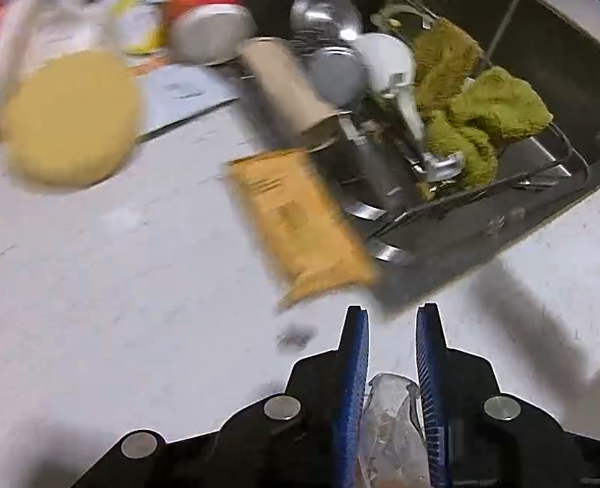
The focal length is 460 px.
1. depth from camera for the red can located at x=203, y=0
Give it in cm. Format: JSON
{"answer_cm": 28.1}
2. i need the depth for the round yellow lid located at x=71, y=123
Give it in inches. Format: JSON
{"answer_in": 9.2}
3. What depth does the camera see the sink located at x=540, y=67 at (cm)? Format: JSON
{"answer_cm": 62.6}
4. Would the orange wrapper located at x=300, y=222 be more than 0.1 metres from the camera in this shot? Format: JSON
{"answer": true}
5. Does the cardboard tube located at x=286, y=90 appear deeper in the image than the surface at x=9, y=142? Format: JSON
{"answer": true}
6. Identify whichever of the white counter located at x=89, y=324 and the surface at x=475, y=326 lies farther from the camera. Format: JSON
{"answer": "surface at x=475, y=326"}
